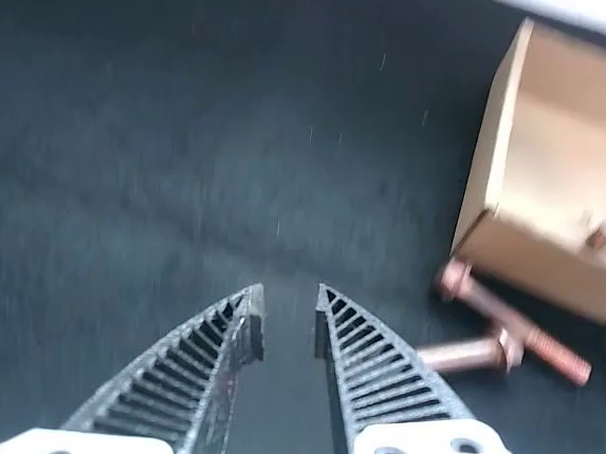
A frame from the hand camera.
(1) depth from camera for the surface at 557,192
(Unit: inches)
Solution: Roughly 10.0 in from the viewpoint.
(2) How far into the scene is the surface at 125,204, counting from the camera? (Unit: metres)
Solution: Estimated at 0.207 m.
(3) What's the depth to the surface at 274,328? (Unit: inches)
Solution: 7.4 in.
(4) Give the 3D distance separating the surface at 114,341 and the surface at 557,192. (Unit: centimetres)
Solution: I get 22.4 cm.
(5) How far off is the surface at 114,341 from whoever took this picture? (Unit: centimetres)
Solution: It's roughly 17.4 cm from the lens.
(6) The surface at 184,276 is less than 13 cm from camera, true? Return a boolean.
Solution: False
